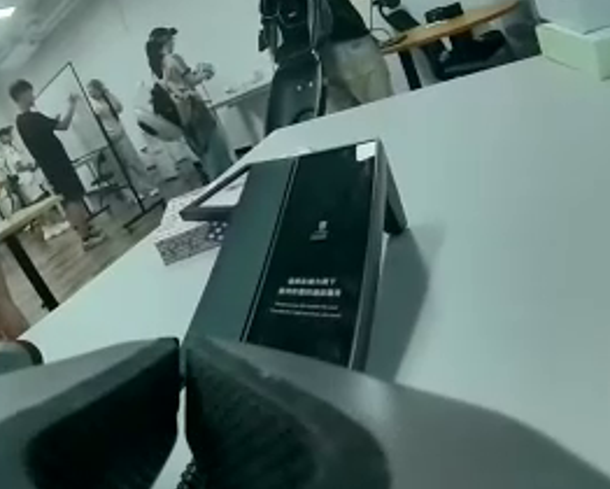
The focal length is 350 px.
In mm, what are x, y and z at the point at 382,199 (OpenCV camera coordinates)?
(53, -30, 247)

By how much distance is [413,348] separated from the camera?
0.761 ft

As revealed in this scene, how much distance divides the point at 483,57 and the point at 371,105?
6.325 ft

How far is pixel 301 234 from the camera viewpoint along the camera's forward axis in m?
0.252

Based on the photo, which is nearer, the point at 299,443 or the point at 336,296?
the point at 299,443

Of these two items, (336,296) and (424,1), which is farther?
(424,1)

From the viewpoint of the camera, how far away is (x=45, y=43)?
3.586 metres

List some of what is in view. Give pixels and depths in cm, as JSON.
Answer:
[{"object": "telephone", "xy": [320, 241], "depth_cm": 24.2}]

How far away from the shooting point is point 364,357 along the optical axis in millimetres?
196

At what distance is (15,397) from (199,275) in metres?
0.344

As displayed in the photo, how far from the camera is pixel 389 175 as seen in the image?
0.949 ft

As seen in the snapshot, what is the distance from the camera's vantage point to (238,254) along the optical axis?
26.6 centimetres

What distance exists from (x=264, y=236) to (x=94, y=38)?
4786mm

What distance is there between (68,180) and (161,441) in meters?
3.491

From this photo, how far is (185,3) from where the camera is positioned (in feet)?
9.879

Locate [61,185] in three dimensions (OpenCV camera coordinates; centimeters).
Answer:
(-224.5, -49.1, 273.1)

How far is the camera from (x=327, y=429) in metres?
0.068

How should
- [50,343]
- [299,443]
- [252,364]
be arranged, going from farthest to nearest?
[50,343], [252,364], [299,443]
